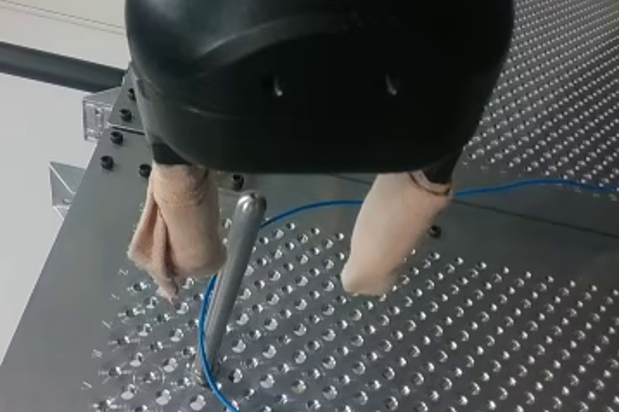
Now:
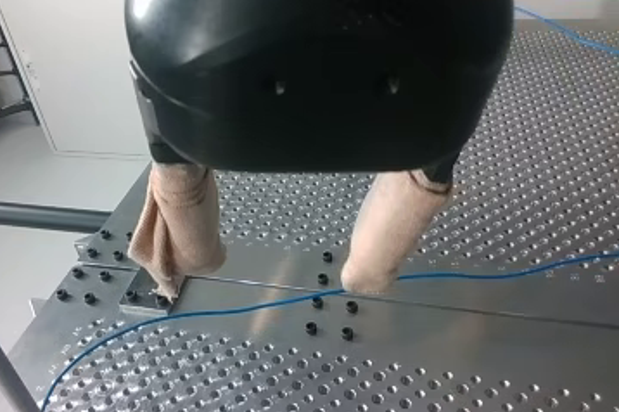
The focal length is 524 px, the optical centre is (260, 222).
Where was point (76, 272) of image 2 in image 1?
[116, 137]
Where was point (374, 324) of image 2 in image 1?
[454, 223]
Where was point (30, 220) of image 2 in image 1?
out of view
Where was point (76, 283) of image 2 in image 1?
[120, 149]
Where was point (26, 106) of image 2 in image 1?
out of view
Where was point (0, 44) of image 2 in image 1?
out of view
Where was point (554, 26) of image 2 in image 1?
out of view
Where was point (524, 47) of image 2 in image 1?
out of view
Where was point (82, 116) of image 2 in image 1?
out of view
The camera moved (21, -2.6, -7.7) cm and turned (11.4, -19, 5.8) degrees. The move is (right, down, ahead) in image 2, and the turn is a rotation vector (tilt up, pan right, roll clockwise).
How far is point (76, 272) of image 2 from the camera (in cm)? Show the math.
In image 1: (116, 137)
Lens distortion: small
Without the rotation = (116, 137) rotated by (-11.4, 19, -5.8) degrees = (292, 250)
Shift in x = 292 - 76 = 216 px
Pixels from centre = 292 - 260 = 32 px
Depth = (focal length × move right - pixels from centre × move ahead) / shift = (524 × 21 - 32 × (-7.7)) / 216 = (11004 - (-246.4)) / 216 = 11250.4 / 216 = 52.1 cm
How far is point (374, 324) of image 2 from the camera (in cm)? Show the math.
In image 1: (454, 223)
Lens distortion: small
Without the rotation = (454, 223) rotated by (-11.4, 19, -5.8) degrees = (701, 306)
Shift in x = 701 - 374 = 327 px
Pixels from centre = 701 - 260 = 441 px
Depth = (focal length × move right - pixels from centre × move ahead) / shift = (524 × 21 - 441 × (-7.7)) / 327 = (11004 - (-3395.7)) / 327 = 14399.7 / 327 = 44.0 cm
